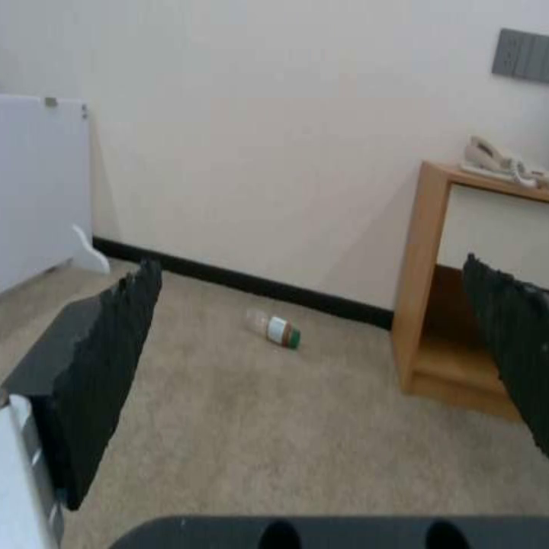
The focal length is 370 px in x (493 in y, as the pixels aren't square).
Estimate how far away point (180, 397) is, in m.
0.819
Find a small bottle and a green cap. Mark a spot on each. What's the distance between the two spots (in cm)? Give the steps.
Small bottle: pixel (274, 329), depth ≈ 106.1 cm
Green cap: pixel (295, 338), depth ≈ 106.0 cm
Offset across the image ≈ 6.2 cm
Depth offset = 106.1 - 106.0 = 0.1 cm
Straight-line distance = sqrt(offset across the image^2 + depth offset^2) = sqrt(6.2^2 + 0.1^2) = 6.2 cm
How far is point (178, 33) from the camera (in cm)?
113.7
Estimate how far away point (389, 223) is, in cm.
118.4
